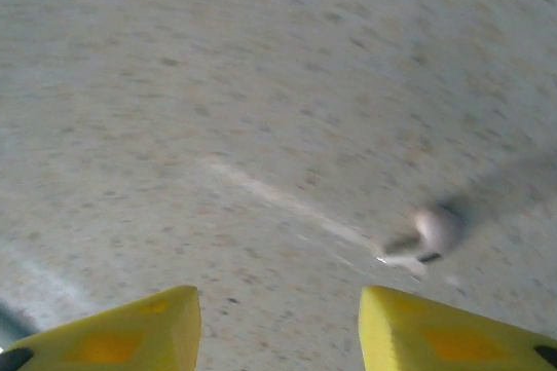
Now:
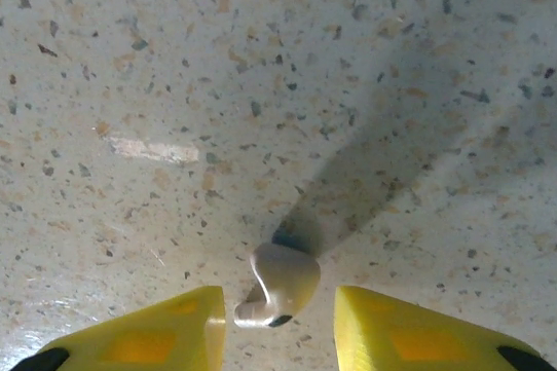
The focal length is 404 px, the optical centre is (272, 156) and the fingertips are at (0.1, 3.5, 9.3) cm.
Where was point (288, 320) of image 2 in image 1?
[438, 257]
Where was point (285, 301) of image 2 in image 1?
[436, 245]
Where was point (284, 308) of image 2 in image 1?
[435, 249]
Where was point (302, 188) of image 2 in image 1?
[474, 179]
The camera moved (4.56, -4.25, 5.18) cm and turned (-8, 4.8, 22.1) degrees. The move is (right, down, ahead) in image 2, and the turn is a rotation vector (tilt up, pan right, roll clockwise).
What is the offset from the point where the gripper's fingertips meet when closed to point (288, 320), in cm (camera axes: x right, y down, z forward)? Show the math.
Match in image 1: (438, 257)
Lens distortion: small
Without the rotation = (438, 257) rotated by (8, -4.8, -22.1) degrees = (412, 138)
Parallax in y = 138 - 320 = -182 px
Pixels from centre = 138 - 156 = -18 px
Depth = (focal length * move down - pixels from centre * move ahead) / parallax = (404 * (-4.25) - (-18) * 5.18) / (-182) = (-1717 - (-93.24)) / (-182) = -1623.76 / (-182) = 8.9 cm
Right of the camera = (x - centre x) * depth / focal length = (288 - 272) * 8.9 / 404 = 0.4 cm
Down from the camera = (y - centre y) * depth / focal length = (320 - 156) * 8.9 / 404 = 3.6 cm
Offset = (right, down, depth) - fingertips = (0.4, 3.6, 8.9) - (0.1, 3.5, 9.3) = (0.3, 0.1, -0.4) cm
Between the fingers? yes
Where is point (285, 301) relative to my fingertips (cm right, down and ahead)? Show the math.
Match in image 1: (436, 245)
Lens distortion: small
Without the rotation = (436, 245) rotated by (8, -4.8, -22.1) degrees = (407, 128)
Parallax in y = 128 - 301 = -173 px
Pixels from centre = 128 - 156 = -28 px
Depth = (focal length * move down - pixels from centre * move ahead) / parallax = (404 * (-4.25) - (-28) * 5.18) / (-173) = (-1717 - (-145.04)) / (-173) = -1571.96 / (-173) = 9.1 cm
Right of the camera = (x - centre x) * depth / focal length = (285 - 272) * 9.1 / 404 = 0.3 cm
Down from the camera = (y - centre y) * depth / focal length = (301 - 156) * 9.1 / 404 = 3.3 cm
Offset = (right, down, depth) - fingertips = (0.3, 3.3, 9.1) - (0.1, 3.5, 9.3) = (0.2, -0.2, -0.2) cm
Between the fingers? yes
